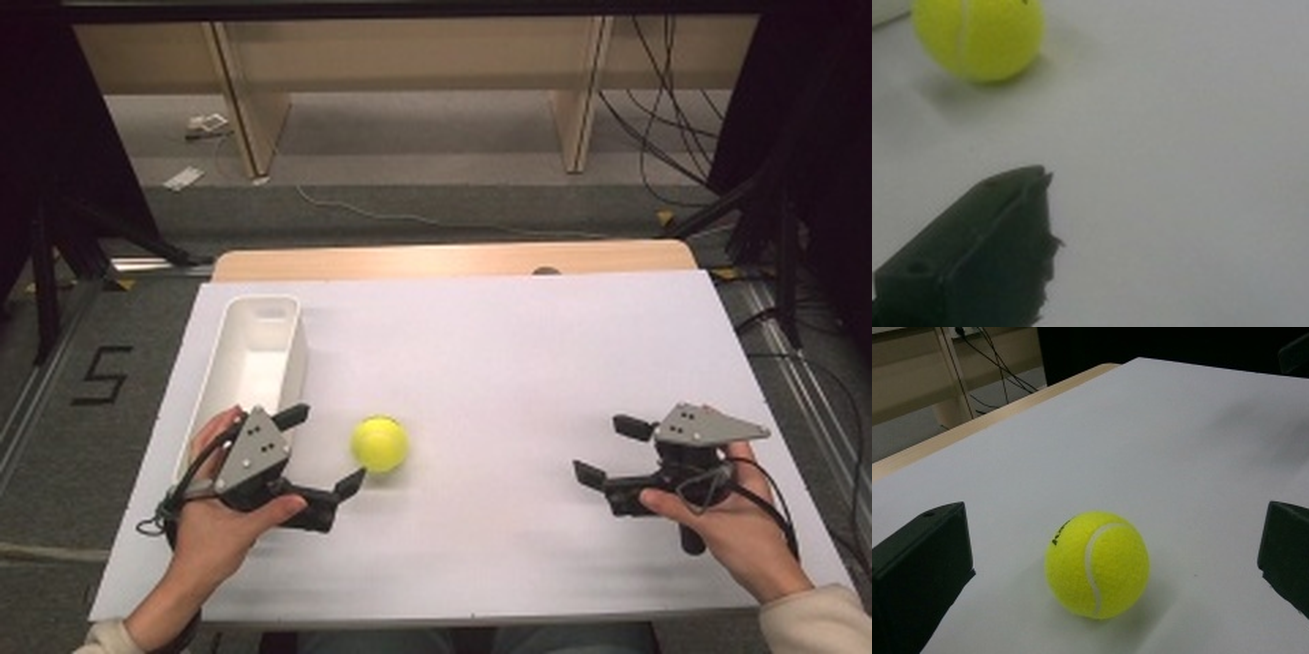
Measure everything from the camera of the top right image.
The ball at pixel <979, 18> further away than the spot at pixel <1086, 59>?
Nope.

In three-dimensional space, how far apart are the spot at pixel <1140, 15> and the ball at pixel <979, 18>?
4.4 inches.

Guess how far the spot at pixel <1152, 202> is from the lens.
9.0 inches.

Find the distance between the spot at pixel <1118, 91> and the spot at pixel <1118, 27>.
2.7 inches.

Need depth of the spot at pixel <1118, 91> from the camera.
11.6 inches.

From where this photo was taken, how far away is the spot at pixel <1118, 27>?
13.5 inches.

What distance separates the spot at pixel <1140, 15> from the camera?
13.7 inches.

